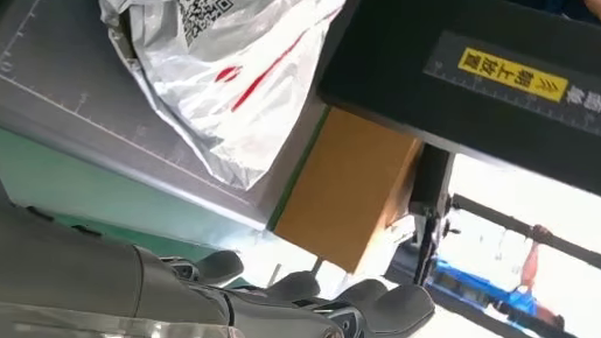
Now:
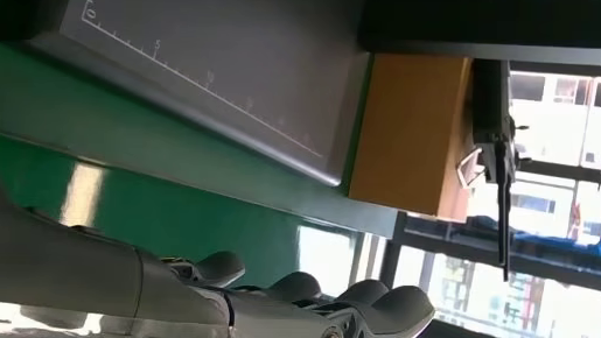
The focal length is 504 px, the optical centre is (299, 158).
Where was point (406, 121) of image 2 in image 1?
[348, 176]
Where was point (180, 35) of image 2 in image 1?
[113, 89]
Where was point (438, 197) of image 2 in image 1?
[361, 252]
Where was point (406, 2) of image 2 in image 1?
[374, 69]
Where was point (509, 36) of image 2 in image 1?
[462, 135]
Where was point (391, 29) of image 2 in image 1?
[352, 92]
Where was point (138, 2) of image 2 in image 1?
[68, 56]
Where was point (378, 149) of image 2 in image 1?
[314, 196]
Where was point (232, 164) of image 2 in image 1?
[152, 204]
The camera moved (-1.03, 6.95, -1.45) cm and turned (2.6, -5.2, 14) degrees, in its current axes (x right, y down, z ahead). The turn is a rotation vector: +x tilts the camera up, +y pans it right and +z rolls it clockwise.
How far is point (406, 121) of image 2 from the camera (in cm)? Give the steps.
Same point in image 1: (348, 176)
Lens distortion: small
Without the rotation = (348, 176) rotated by (-2.6, 5.2, -14) degrees = (400, 181)
Shift in y = 181 - 121 = 60 px
Pixels from centre = 181 - 158 = 23 px
Depth = (focal length * move down - pixels from centre * move ahead) / shift = (504 * 6.95 - 23 * (-1.45)) / 60 = (3502.8 - (-33.35)) / 60 = 3536.15 / 60 = 58.9 cm
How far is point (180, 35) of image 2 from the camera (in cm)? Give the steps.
Same point in image 1: (113, 89)
Lens distortion: small
Without the rotation = (113, 89) rotated by (-2.6, 5.2, -14) degrees = (156, 154)
Shift in y = 154 - 35 = 119 px
Pixels from centre = 154 - 158 = -4 px
Depth = (focal length * move down - pixels from centre * move ahead) / shift = (504 * 6.95 - (-4) * (-1.45)) / 119 = (3502.8 - 5.8) / 119 = 3497 / 119 = 29.4 cm
